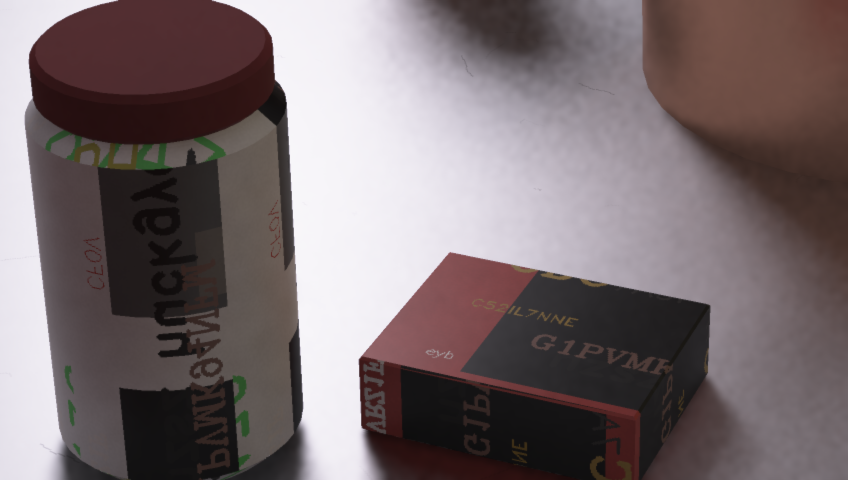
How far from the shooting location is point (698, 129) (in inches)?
36.05

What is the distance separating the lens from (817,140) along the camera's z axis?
0.879 m

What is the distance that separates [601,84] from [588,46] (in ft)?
0.111

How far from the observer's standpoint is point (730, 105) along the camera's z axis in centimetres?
89.6

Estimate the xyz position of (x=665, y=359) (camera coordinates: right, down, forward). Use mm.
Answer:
(71, 35, 738)

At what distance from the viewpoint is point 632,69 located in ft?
3.168

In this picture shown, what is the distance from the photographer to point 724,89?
0.895 meters

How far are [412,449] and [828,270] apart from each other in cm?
17.0

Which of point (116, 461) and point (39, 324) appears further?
point (39, 324)

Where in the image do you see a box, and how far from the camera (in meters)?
(536, 369), 0.735 meters

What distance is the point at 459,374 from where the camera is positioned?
0.733 meters

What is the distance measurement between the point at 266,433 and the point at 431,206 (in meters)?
0.167

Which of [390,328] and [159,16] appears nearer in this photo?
[159,16]

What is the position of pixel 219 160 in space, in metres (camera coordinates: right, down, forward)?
(-0.055, -0.021, 0.678)

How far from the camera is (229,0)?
1.030 metres

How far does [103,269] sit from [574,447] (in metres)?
0.146

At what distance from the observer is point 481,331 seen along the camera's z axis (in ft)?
2.472

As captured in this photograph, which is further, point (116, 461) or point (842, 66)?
point (842, 66)
